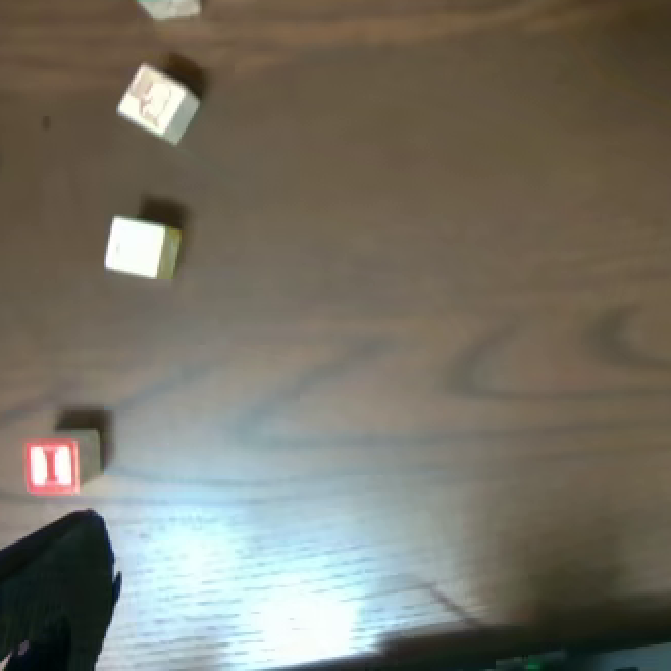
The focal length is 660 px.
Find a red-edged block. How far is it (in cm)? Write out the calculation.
Pixel: (52, 455)
Edge pixels: (25, 467), (80, 467)
Apparent span = 80 − 25 = 55 px
True span ≈ 3.2 cm
Distance from the camera = focal length × true span ÷ apparent span = 660 × 3.2 ÷ 55 = 38.4 cm
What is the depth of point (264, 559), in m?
0.417
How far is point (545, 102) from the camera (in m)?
0.414
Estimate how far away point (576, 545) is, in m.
0.422
